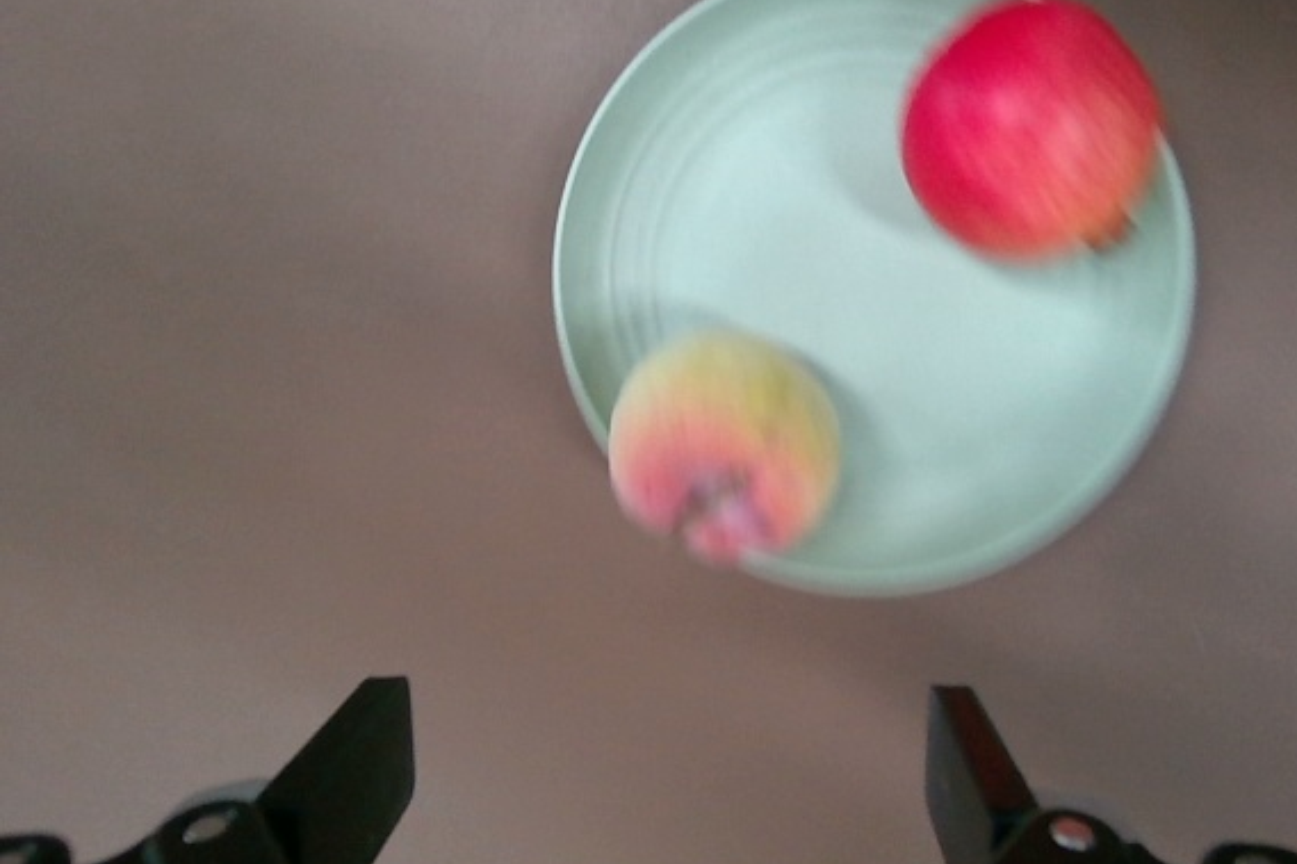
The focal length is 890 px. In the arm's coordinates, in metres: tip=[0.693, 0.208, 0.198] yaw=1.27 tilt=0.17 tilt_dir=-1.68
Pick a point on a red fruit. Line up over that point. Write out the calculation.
Red fruit: at (1026, 126)
Where the gripper would land: (767, 499)
Error right in the picture ≈ 0.079 m
Error up in the picture ≈ 0.118 m
Picture right, in the arm's axes = (cos(yaw), sin(yaw)) = (cos(1.27), sin(1.27)) = (0.296, 0.955)
Picture up, in the arm's axes = (-sin(yaw), cos(yaw)) = (-0.955, 0.296)
Move = error right · picture right + error up · picture up = 0.079 · (0.296, 0.955) + 0.118 · (-0.955, 0.296) = (-0.089, 0.110) m
Goal = tip + move = (0.693, 0.208) + (-0.089, 0.110) = (0.604, 0.318) m
Length of the move = √((-0.089)² + 0.110²) = 0.141 m
Already lined up (within 0.02 m)? 0.141 ≥ 0.02, so no
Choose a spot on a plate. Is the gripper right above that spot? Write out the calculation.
Plate: at (912, 425)
Where the gripper would land: (767, 499)
Error right in the picture ≈ 0.050 m
Error up in the picture ≈ 0.014 m
Picture right, in the arm's axes = (cos(yaw), sin(yaw)) = (cos(1.27), sin(1.27)) = (0.296, 0.955)
Picture up, in the arm's axes = (-sin(yaw), cos(yaw)) = (-0.955, 0.296)
Move = error right · picture right + error up · picture up = 0.050 · (0.296, 0.955) + 0.014 · (-0.955, 0.296) = (0.001, 0.052) m
Goal = tip + move = (0.693, 0.208) + (0.001, 0.052) = (0.694, 0.260) m
Length of the move = √(0.001² + 0.052²) = 0.052 m
Lined up (within 0.02 m)? 0.052 ≥ 0.02, so no
